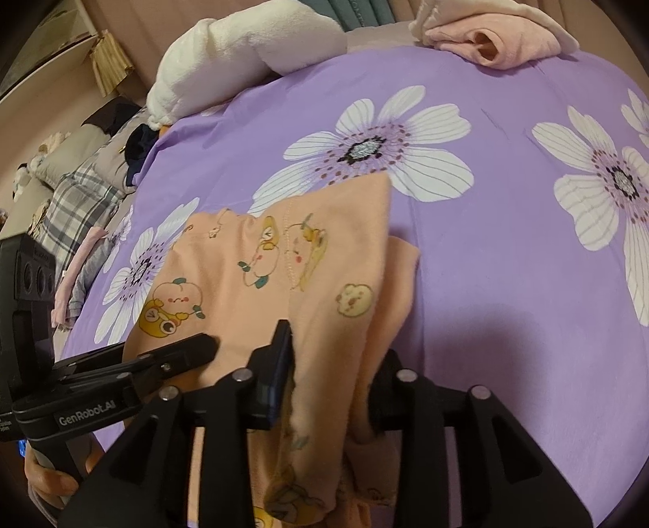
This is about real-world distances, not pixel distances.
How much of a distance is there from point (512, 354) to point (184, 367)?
17.6 centimetres

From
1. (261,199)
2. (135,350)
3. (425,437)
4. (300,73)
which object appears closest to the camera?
(425,437)

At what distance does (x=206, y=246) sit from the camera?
179 mm

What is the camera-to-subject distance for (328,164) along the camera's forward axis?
244 millimetres

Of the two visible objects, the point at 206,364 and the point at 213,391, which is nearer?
the point at 213,391

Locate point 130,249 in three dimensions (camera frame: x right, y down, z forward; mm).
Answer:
(-357, -27, 359)

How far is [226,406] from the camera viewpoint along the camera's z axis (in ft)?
0.201

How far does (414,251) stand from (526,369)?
0.304 ft

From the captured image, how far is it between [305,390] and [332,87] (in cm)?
39.5

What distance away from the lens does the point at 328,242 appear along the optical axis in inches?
4.33

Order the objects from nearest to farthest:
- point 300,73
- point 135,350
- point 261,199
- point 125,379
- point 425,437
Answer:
point 425,437
point 125,379
point 135,350
point 261,199
point 300,73

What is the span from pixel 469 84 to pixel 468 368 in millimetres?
321

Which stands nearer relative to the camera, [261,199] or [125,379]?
[125,379]

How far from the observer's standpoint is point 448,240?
0.470ft

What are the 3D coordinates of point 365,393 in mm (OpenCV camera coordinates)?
(13, 41, 72)

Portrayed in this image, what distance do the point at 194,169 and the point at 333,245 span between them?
1.369ft

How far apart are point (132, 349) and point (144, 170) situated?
52.4cm

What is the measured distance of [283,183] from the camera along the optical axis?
0.256m

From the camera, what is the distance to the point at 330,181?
0.739 ft

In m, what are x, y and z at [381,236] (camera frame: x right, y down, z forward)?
(0.022, -0.010, 0.093)

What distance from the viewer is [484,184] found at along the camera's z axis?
0.156m

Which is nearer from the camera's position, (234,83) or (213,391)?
(213,391)

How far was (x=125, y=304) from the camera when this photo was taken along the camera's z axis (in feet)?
0.847
